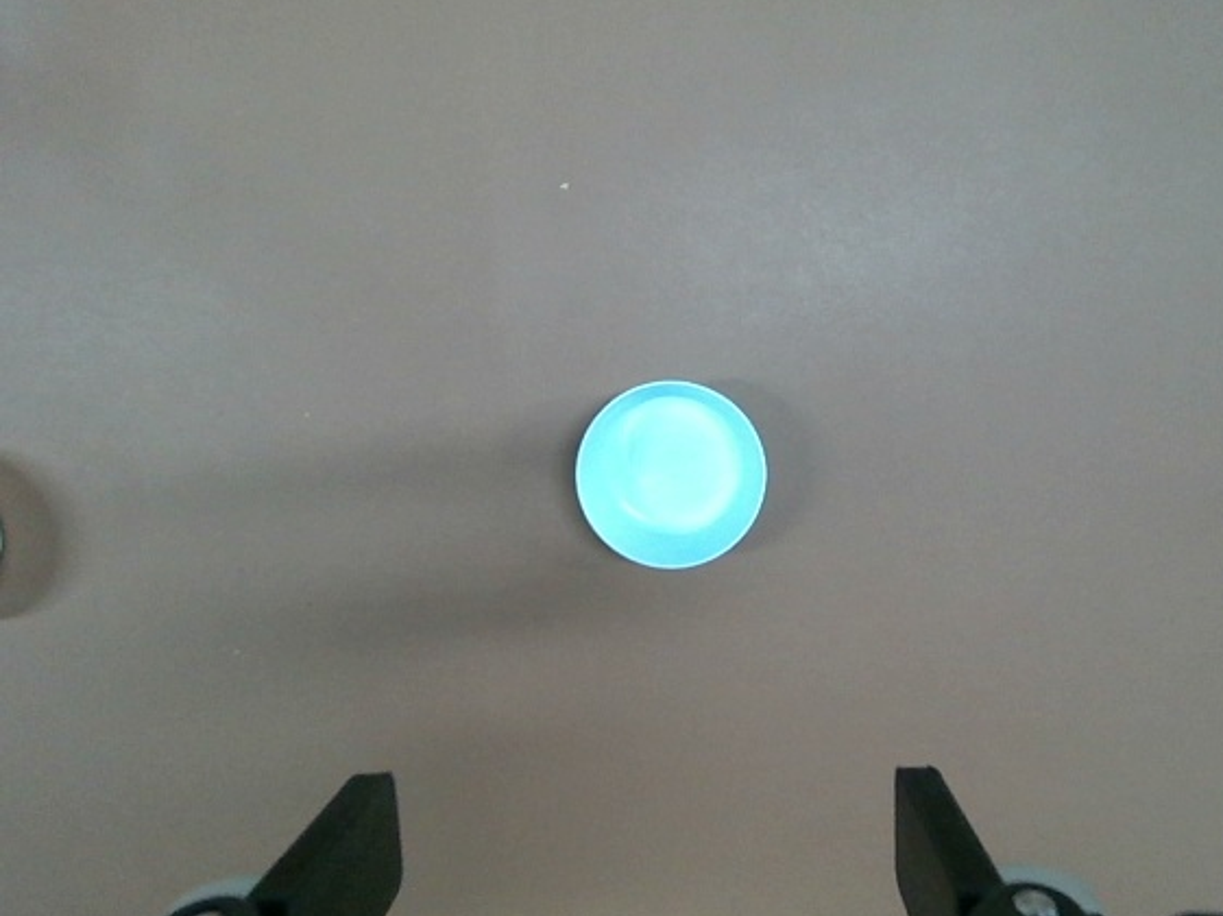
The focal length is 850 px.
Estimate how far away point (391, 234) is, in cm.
54.9
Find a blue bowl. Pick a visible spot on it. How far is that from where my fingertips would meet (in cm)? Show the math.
Where the fingertips would meet: at (647, 784), depth ≈ 16.4 cm
Blue bowl: at (670, 461), depth ≈ 57.4 cm
Ahead = object depth − fingertip depth = 57.4 − 16.4 = 41.0 cm
Right of the fingertips ≈ -1.1 cm
Down from the fingertips ≈ -7.0 cm
Distance = √(ahead² + right² + down²) = √(41.0² + (-1.1)² + (-7.0)²) = 41.6 cm
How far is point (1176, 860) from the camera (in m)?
0.634
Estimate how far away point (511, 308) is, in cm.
55.9
